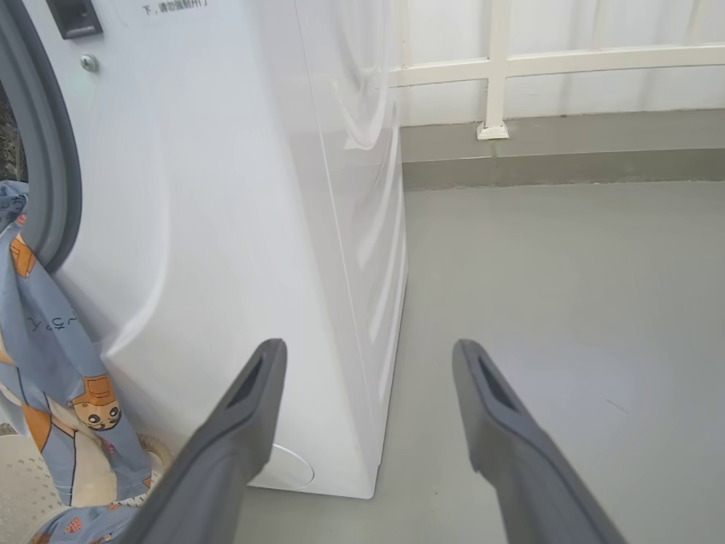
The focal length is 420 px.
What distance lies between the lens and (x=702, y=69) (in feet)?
3.116

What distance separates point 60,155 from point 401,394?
43.7 cm

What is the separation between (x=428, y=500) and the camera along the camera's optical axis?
1.402 feet

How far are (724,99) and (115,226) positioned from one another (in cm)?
128.5

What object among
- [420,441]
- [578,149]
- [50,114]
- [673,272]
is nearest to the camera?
[50,114]

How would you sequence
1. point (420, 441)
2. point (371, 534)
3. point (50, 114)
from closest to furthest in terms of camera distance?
point (50, 114) < point (371, 534) < point (420, 441)

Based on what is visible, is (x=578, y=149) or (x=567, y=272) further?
(x=578, y=149)

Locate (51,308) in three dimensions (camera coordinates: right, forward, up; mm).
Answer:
(-221, 290, -26)

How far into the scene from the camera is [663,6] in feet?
2.651

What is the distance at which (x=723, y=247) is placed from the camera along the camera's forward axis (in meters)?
0.689

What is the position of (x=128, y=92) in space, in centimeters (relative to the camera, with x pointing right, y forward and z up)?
(-11.4, 20.2, 8.7)

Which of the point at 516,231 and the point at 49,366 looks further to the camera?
the point at 516,231

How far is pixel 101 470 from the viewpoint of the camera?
31.8 centimetres

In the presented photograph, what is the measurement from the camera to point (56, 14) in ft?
0.608

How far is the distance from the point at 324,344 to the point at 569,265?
56.8 cm

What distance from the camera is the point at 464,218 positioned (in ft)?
2.816

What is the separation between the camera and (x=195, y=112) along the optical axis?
0.189 metres

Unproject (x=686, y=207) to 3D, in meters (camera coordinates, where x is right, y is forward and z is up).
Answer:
(0.612, 0.797, 0.123)

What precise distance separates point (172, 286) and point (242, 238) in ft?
0.228

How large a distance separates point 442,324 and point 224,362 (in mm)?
394

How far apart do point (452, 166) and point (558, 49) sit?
317 mm

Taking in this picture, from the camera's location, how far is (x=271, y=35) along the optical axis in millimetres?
176

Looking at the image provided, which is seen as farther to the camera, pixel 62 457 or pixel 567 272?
pixel 567 272
